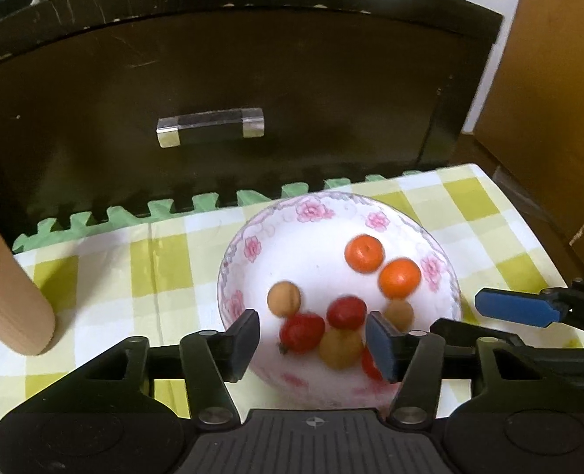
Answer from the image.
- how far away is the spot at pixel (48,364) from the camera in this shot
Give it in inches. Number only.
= 7.9
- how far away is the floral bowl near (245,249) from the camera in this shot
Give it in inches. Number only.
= 10.2
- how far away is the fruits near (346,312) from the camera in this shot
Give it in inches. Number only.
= 8.9
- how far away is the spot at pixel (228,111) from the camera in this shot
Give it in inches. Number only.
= 10.5
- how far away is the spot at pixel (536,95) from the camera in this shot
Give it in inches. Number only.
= 23.3
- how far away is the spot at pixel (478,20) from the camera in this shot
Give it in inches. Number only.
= 8.9
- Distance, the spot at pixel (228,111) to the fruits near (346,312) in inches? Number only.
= 7.5
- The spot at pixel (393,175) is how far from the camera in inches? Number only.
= 14.5
